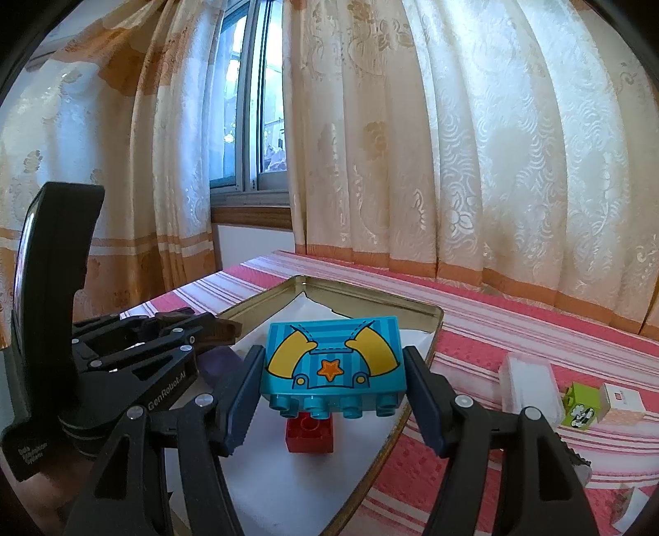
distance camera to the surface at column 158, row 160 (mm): 738
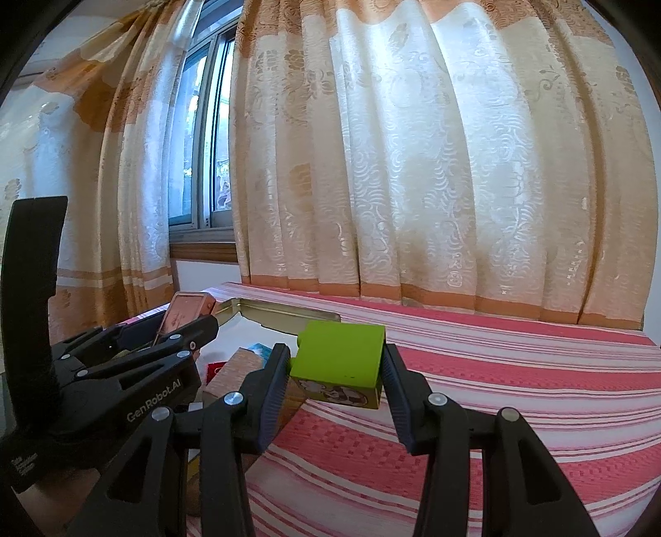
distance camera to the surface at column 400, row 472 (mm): 155
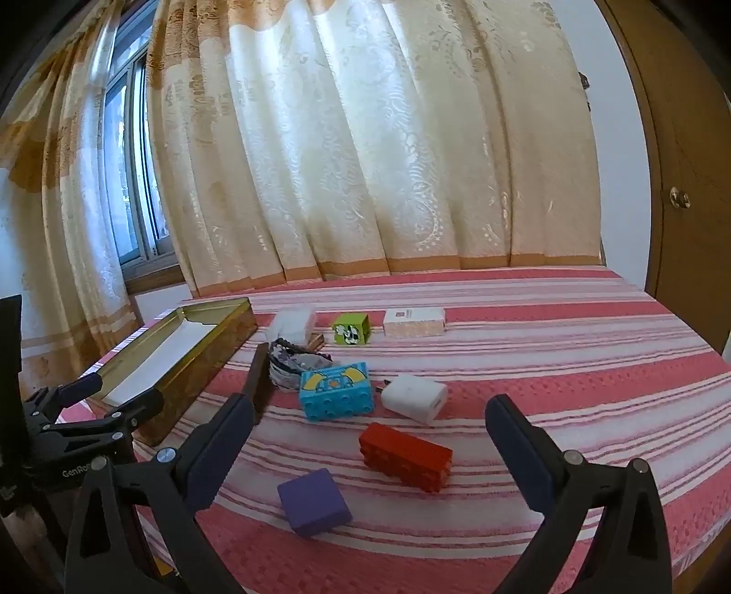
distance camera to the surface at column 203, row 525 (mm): 138
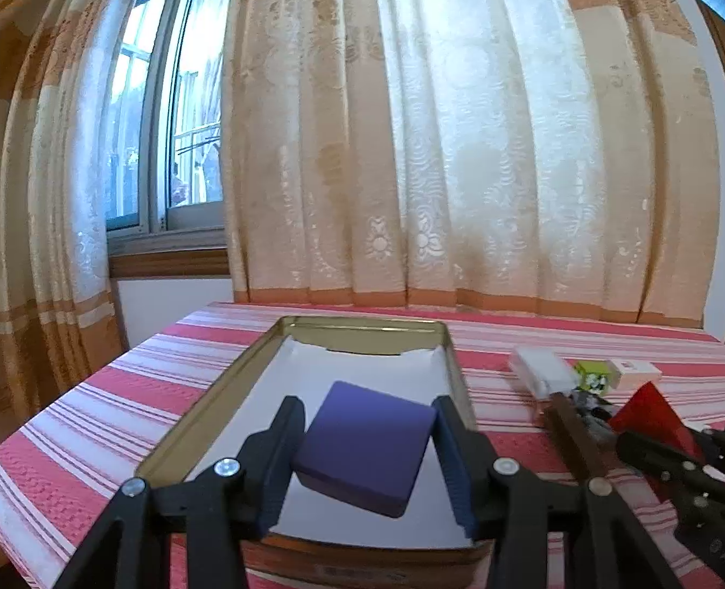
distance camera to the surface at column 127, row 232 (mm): 749
